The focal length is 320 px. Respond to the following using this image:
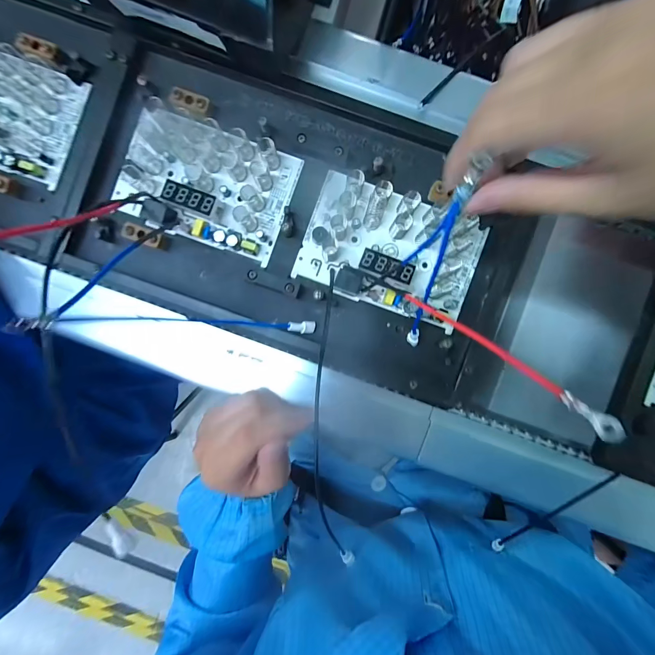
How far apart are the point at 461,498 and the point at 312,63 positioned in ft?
1.471

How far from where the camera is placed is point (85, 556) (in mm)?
1065

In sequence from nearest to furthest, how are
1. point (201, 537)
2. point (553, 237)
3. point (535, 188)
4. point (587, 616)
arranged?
point (535, 188) < point (587, 616) < point (201, 537) < point (553, 237)

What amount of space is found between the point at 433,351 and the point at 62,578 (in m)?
1.418

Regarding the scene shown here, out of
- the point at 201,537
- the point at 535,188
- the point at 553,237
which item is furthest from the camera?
the point at 553,237

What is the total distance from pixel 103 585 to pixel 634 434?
1550 millimetres

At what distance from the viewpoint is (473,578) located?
0.213 metres

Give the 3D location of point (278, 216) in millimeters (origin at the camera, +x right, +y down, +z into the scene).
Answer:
(-40, -90, 257)

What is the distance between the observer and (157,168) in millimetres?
260

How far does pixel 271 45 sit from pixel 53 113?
19.8 cm

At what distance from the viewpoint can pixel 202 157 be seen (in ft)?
0.835

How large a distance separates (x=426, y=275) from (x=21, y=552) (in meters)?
0.576

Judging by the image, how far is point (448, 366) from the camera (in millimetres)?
257

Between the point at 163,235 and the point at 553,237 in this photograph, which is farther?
the point at 553,237

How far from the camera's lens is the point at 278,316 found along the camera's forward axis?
0.841 ft

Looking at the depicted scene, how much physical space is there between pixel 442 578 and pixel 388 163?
0.304 meters

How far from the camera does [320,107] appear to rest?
0.255 metres

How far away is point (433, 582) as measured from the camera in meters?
0.215

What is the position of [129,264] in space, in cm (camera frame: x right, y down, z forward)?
(-15.6, -4.9, 25.2)

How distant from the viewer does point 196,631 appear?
0.890 ft

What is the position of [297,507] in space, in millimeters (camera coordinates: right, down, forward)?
(-42, 251, 444)

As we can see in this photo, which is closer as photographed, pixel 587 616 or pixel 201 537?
pixel 587 616

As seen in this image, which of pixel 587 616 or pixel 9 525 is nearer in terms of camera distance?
pixel 587 616
